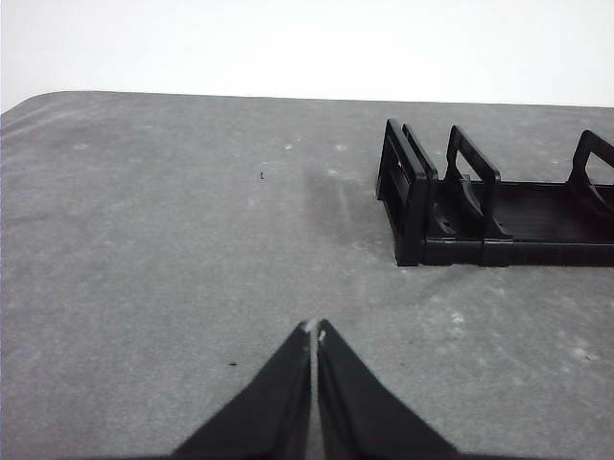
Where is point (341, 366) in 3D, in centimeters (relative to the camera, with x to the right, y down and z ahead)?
(0.6, 2.9, 9.4)

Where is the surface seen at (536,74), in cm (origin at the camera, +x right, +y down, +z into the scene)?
(36.0, -25.3, 70.9)

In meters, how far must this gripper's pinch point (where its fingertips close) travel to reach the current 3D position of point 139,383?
0.16

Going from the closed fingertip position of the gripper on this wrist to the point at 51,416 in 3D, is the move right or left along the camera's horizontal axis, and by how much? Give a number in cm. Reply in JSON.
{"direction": "left", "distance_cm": 13.5}

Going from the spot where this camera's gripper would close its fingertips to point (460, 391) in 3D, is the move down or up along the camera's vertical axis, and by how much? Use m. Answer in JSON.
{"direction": "down", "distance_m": 0.061}

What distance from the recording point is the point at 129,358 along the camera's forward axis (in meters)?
0.26

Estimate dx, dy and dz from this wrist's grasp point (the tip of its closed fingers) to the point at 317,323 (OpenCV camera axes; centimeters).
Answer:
(0.1, 3.1, 16.2)

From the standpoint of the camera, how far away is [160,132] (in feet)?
1.81

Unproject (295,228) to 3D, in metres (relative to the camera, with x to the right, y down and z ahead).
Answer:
(-0.016, -0.002, 0.379)

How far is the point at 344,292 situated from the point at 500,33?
1.860 feet

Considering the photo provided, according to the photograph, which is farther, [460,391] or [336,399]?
[460,391]

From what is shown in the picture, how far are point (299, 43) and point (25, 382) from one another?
0.58 meters

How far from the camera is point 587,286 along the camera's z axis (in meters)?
0.33

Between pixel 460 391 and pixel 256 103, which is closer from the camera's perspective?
pixel 460 391

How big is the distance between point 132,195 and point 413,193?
0.26 m

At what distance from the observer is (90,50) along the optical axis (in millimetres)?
657

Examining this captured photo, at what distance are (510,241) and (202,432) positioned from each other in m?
0.32

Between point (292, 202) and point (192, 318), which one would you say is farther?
point (292, 202)

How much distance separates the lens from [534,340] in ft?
0.93

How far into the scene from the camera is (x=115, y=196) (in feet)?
1.34

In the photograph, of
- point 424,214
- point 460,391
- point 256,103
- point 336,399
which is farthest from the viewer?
point 256,103

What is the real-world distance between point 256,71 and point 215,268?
1.485 feet

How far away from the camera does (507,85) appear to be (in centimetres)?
71.6

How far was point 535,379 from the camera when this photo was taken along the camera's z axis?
0.839ft

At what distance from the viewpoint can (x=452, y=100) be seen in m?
0.72

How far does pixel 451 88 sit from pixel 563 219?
382 millimetres

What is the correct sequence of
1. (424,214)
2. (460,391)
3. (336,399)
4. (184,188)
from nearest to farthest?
(336,399) < (460,391) < (424,214) < (184,188)
